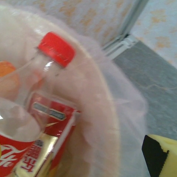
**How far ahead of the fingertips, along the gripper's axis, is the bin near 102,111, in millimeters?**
approx. 39 millimeters

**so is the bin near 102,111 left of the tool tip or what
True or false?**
false

